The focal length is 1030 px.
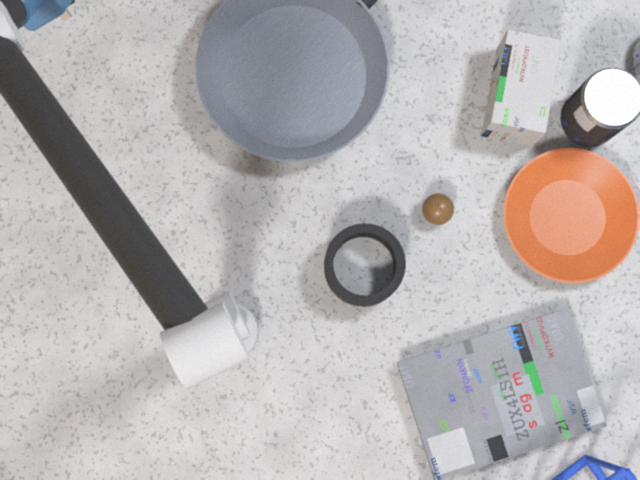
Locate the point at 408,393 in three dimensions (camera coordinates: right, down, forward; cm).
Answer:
(10.7, 18.6, 124.5)

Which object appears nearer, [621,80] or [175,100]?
[621,80]

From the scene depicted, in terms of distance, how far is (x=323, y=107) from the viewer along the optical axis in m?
1.304

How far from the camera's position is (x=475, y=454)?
123.6 centimetres

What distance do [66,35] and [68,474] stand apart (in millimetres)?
551

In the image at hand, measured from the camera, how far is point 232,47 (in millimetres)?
1313

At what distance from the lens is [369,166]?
1.300 metres

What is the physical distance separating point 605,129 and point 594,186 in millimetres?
108

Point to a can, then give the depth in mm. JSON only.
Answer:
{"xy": [601, 107], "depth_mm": 1198}

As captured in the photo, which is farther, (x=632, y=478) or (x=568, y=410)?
(x=568, y=410)

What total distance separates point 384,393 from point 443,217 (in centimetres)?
22.8

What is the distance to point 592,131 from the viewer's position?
4.031ft

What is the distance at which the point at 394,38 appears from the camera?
1.320 m

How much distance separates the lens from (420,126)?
4.286ft

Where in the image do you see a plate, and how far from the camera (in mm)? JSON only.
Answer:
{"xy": [571, 215], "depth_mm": 1290}

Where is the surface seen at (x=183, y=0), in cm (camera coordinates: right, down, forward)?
(-17.6, -30.8, 132.4)

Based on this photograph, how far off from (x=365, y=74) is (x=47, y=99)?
466mm

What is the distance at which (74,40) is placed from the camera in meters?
1.317

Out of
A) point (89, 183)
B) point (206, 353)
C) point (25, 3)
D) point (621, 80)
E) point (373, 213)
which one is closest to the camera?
point (206, 353)
